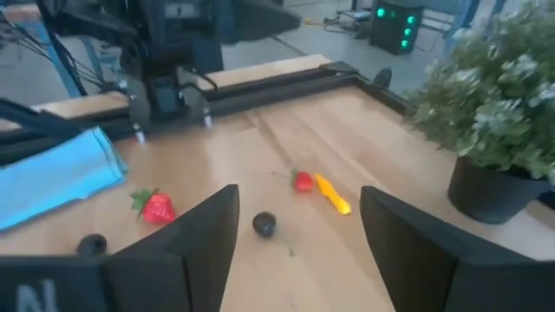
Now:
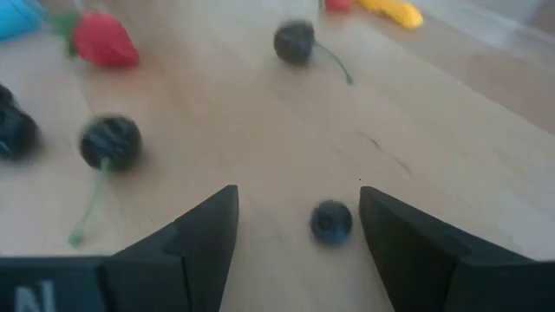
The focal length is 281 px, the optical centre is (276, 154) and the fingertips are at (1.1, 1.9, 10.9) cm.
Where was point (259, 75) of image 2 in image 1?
[241, 242]
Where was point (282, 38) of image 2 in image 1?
[256, 222]
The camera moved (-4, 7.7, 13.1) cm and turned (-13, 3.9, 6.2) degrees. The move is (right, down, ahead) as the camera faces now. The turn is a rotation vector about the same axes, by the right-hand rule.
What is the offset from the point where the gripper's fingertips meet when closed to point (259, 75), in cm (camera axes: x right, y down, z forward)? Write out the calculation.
Match in image 1: (241, 242)
Lens distortion: small
Corrected for the turn = (241, 242) rotated by (13, -3.9, -6.2) degrees = (229, 180)
Parallax in y = 180 - 75 = 105 px
Pixels from centre = 180 - 154 = 26 px
Depth = (focal length · move down - pixels from centre · move ahead) / parallax = (281 · 7.7 - 26 · 13.1) / 105 = (2163.7 - 340.6) / 105 = 1823.1 / 105 = 17.4 cm
Right of the camera = (x - centre x) · depth / focal length = (259 - 276) · 17.4 / 281 = -1.1 cm
Down from the camera = (y - centre y) · depth / focal length = (75 - 154) · 17.4 / 281 = -4.9 cm
Offset = (right, down, depth) - fingertips = (-1.1, -4.9, 17.4) - (1.1, 1.9, 10.9) = (-2.2, -6.8, 6.5) cm
Between the fingers? no
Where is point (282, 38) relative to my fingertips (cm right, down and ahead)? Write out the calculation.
Match in image 1: (256, 222)
Lens distortion: small
Corrected for the turn = (256, 222) rotated by (13, -3.9, -6.2) degrees = (241, 160)
Parallax in y = 160 - 38 = 122 px
Pixels from centre = 160 - 154 = 6 px
Depth = (focal length · move down - pixels from centre · move ahead) / parallax = (281 · 7.7 - 6 · 13.1) / 122 = (2163.7 - 78.6) / 122 = 2085.1 / 122 = 17.1 cm
Right of the camera = (x - centre x) · depth / focal length = (282 - 276) · 17.1 / 281 = 0.4 cm
Down from the camera = (y - centre y) · depth / focal length = (38 - 154) · 17.1 / 281 = -7.1 cm
Offset = (right, down, depth) - fingertips = (0.4, -7.1, 17.1) - (1.1, 1.9, 10.9) = (-0.7, -9.0, 6.2) cm
Between the fingers? no
